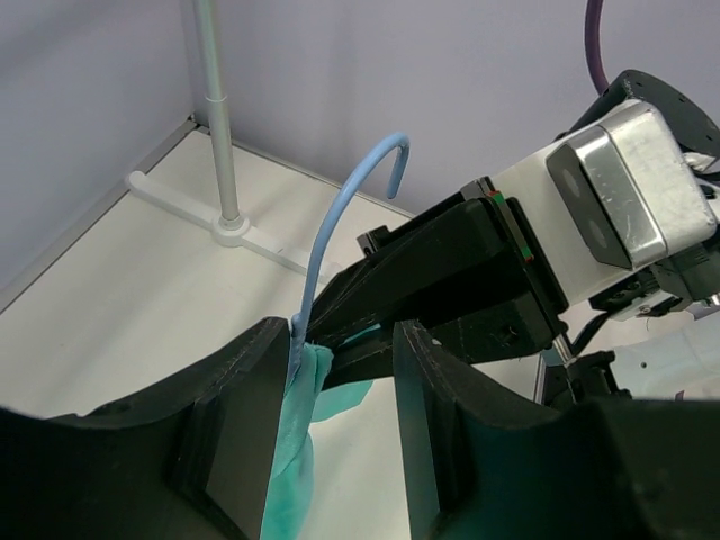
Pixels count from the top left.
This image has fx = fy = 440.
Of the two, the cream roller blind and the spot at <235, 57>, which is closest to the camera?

can't see any cream roller blind

Give me the depth of the spot at <377, 298>. Answer in centimetres. A rough figure will do. Just the number.

18

Locate the shirt and estimate the distance from the camera (centimetres).

<295, 451>, 18 centimeters

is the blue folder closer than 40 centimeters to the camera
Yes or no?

not in the image

